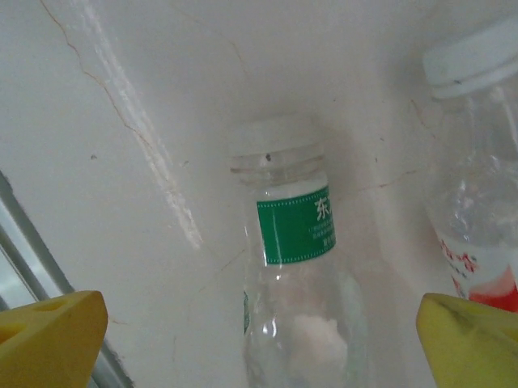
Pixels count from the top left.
(1) alignment move for the red-labelled bottle at (477, 178)?
Solution: 10.9 centimetres right, then 0.8 centimetres up.
(2) Q: lateral offset of the green-labelled bottle at (291, 267) from the end effector's fingertips.
Solution: 1.2 centimetres right.
(3) Give the along-axis distance from the fingertip plane to the red-labelled bottle at (477, 178).
Solution: About 7.8 centimetres.
(4) camera to the green-labelled bottle at (291, 267) distance pls
Solution: About 12.7 centimetres.
